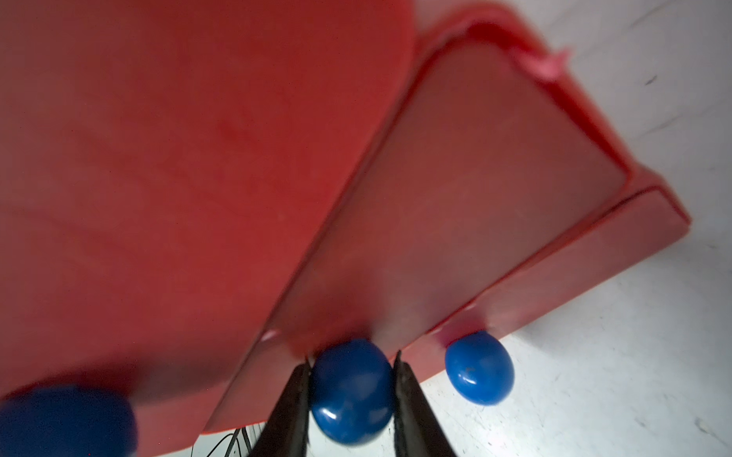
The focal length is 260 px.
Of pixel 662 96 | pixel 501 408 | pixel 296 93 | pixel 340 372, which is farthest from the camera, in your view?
pixel 501 408

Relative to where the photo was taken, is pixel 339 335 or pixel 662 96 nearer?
pixel 339 335

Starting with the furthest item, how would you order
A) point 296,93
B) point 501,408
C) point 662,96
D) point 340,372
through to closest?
point 501,408 → point 662,96 → point 340,372 → point 296,93

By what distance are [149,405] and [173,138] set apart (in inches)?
3.25

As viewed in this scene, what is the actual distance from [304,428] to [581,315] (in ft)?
0.45

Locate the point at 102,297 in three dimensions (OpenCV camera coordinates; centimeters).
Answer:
(-4.5, 1.1, 4.3)

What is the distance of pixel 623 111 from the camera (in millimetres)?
130

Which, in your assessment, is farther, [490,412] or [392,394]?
[490,412]

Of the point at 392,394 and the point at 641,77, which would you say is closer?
the point at 392,394

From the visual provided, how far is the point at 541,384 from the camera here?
0.469ft

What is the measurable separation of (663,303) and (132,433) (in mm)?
185

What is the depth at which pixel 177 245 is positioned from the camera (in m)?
0.04

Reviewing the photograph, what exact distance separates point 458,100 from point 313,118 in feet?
0.08

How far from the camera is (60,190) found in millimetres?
32

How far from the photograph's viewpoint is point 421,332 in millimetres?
115

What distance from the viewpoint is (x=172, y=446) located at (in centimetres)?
11.2

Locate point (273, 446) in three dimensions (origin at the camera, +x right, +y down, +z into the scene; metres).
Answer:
(-0.022, 0.048, 0.061)

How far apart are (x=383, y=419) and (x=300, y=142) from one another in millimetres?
85

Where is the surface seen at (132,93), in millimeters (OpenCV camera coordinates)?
(-28, -15, 30)

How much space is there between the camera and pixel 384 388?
0.286ft

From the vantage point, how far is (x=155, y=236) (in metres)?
0.04

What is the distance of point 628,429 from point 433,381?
0.342ft

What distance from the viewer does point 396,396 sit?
0.08 m
